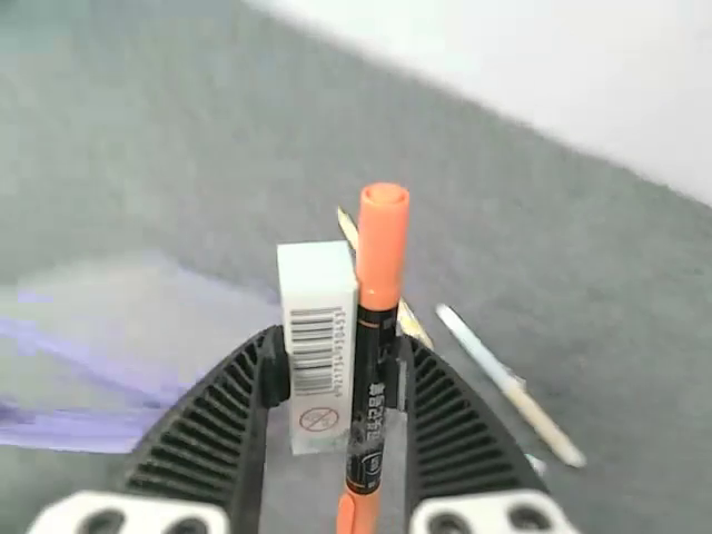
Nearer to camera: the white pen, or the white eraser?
The white eraser.

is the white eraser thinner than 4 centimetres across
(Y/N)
Y.

